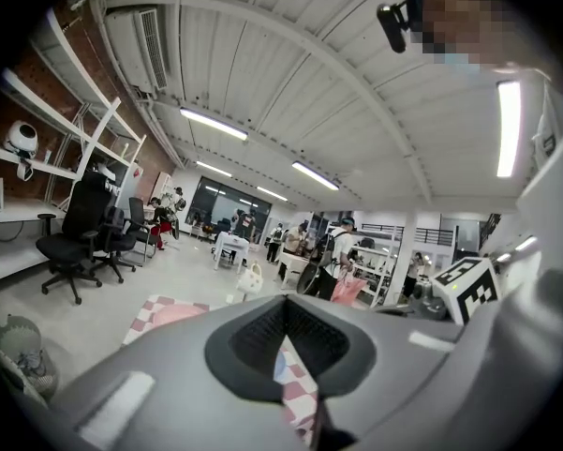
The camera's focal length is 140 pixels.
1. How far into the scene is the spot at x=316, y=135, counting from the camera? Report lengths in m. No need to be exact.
2.1
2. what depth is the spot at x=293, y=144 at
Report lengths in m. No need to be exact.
2.5
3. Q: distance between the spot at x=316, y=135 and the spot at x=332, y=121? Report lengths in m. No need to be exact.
0.4
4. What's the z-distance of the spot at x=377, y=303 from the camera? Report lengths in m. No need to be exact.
2.5
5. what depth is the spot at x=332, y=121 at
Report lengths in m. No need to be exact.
1.7
